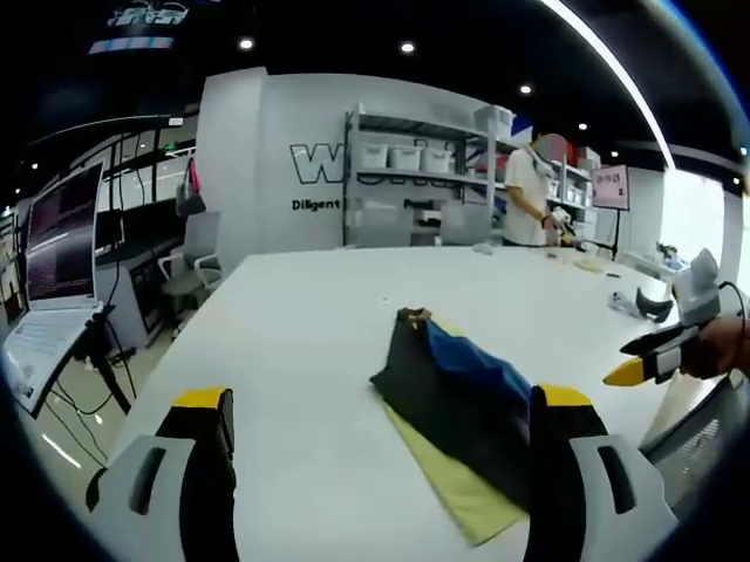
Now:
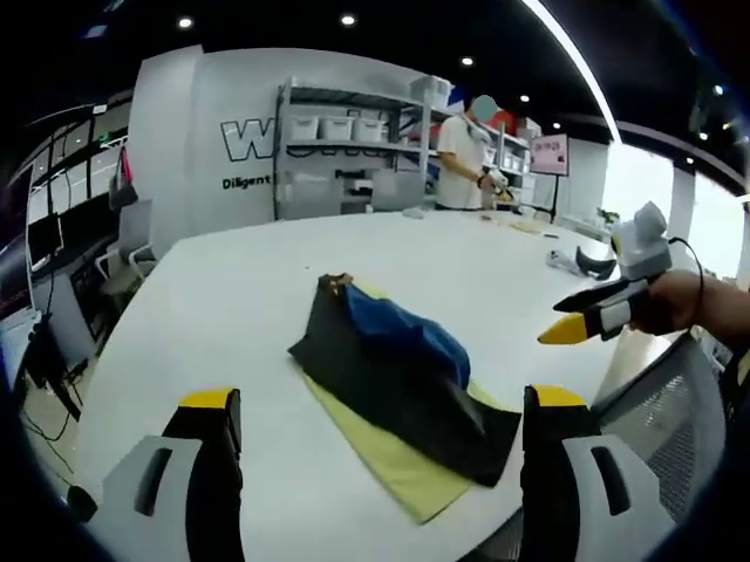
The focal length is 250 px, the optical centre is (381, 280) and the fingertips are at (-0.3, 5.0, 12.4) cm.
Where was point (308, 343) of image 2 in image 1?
[389, 374]
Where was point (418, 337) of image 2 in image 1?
[498, 379]
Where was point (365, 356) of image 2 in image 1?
[443, 392]
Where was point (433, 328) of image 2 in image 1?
[509, 370]
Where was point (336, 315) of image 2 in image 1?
[416, 350]
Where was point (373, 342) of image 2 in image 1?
[452, 379]
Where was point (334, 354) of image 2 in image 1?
[414, 387]
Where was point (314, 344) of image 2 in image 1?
[395, 376]
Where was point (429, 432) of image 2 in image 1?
[497, 465]
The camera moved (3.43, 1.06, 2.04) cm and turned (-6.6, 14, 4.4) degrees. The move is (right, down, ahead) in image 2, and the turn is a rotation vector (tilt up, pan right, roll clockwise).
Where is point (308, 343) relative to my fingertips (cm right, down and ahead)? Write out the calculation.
Same point in image 1: (389, 374)
Lens distortion: too large to triangulate
Depth by eye ≈ 30.8 cm
Right of the camera ≈ -9.4 cm
Down from the camera ≈ 8.2 cm
From the fingertips = (right, down, depth) - fingertips = (-9.4, 8.2, 30.8) - (-0.3, 5.0, 12.4) = (-9.1, 3.2, 18.4) cm
Is that point where the fingertips would close? no
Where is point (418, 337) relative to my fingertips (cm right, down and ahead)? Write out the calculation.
Same point in image 1: (498, 379)
Lens distortion: too large to triangulate
Depth by eye ≈ 24.4 cm
Right of the camera ≈ 3.8 cm
Down from the camera ≈ 5.7 cm
From the fingertips = (right, down, depth) - fingertips = (3.8, 5.7, 24.4) - (-0.3, 5.0, 12.4) = (4.1, 0.7, 12.0) cm
Is that point where the fingertips would close? no
